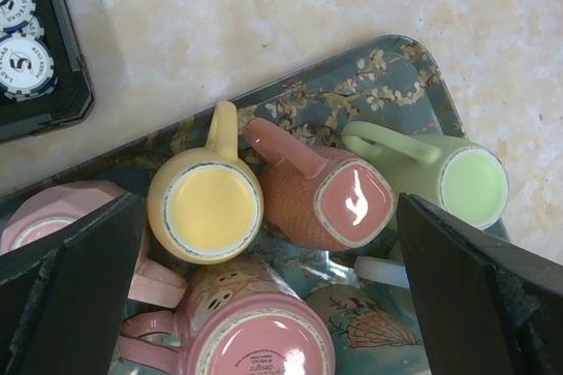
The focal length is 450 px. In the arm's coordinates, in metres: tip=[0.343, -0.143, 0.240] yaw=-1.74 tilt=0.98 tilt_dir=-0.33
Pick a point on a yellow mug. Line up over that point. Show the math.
Yellow mug: at (205, 204)
Going straight down, the gripper lands at: (224, 199)
Offset right in the picture ≈ -0.011 m
Offset up in the picture ≈ -0.003 m
Picture right, in the arm's axes = (cos(yaw), sin(yaw)) = (cos(-1.74), sin(-1.74)) = (-0.168, -0.986)
Picture up, in the arm's axes = (-sin(yaw), cos(yaw)) = (0.986, -0.168)
Move = offset right · picture right + offset up · picture up = -0.011 · (-0.168, -0.986) + (-0.003) · (0.986, -0.168) = (-0.001, 0.011) m
New position = tip + move = (0.343, -0.143) + (-0.001, 0.011) = (0.342, -0.132) m
Length of the move = √((-0.001)² + 0.011²) = 0.011 m
Lined up already (within 0.02 m)? 0.011 < 0.02, so yes
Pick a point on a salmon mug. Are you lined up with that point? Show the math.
Salmon mug: at (253, 349)
Going straight down, the gripper lands at: (224, 199)
Offset right in the picture ≈ 0.016 m
Offset up in the picture ≈ -0.082 m
Picture right, in the arm's axes = (cos(yaw), sin(yaw)) = (cos(-1.74), sin(-1.74)) = (-0.168, -0.986)
Picture up, in the arm's axes = (-sin(yaw), cos(yaw)) = (0.986, -0.168)
Move = offset right · picture right + offset up · picture up = 0.016 · (-0.168, -0.986) + (-0.082) · (0.986, -0.168) = (-0.084, -0.002) m
New position = tip + move = (0.343, -0.143) + (-0.084, -0.002) = (0.259, -0.145) m
Length of the move = √((-0.084)² + (-0.002)²) = 0.084 m
Lined up (within 0.02 m)? 0.084 ≥ 0.02, so no
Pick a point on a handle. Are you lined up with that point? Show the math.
Handle: at (278, 147)
Going straight down, the gripper lands at: (224, 199)
Offset right in the picture ≈ 0.039 m
Offset up in the picture ≈ 0.034 m
Picture right, in the arm's axes = (cos(yaw), sin(yaw)) = (cos(-1.74), sin(-1.74)) = (-0.168, -0.986)
Picture up, in the arm's axes = (-sin(yaw), cos(yaw)) = (0.986, -0.168)
Move = offset right · picture right + offset up · picture up = 0.039 · (-0.168, -0.986) + 0.034 · (0.986, -0.168) = (0.027, -0.044) m
New position = tip + move = (0.343, -0.143) + (0.027, -0.044) = (0.370, -0.187) m
Length of the move = √(0.027² + (-0.044)²) = 0.052 m
Lined up (within 0.02 m)? 0.052 ≥ 0.02, so no
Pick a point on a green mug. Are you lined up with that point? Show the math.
Green mug: at (436, 167)
Going straight down, the gripper lands at: (224, 199)
Offset right in the picture ≈ 0.142 m
Offset up in the picture ≈ 0.020 m
Picture right, in the arm's axes = (cos(yaw), sin(yaw)) = (cos(-1.74), sin(-1.74)) = (-0.168, -0.986)
Picture up, in the arm's axes = (-sin(yaw), cos(yaw)) = (0.986, -0.168)
Move = offset right · picture right + offset up · picture up = 0.142 · (-0.168, -0.986) + 0.020 · (0.986, -0.168) = (-0.004, -0.143) m
New position = tip + move = (0.343, -0.143) + (-0.004, -0.143) = (0.339, -0.286) m
Length of the move = √((-0.004)² + (-0.143)²) = 0.143 m
Lined up (within 0.02 m)? 0.143 ≥ 0.02, so no
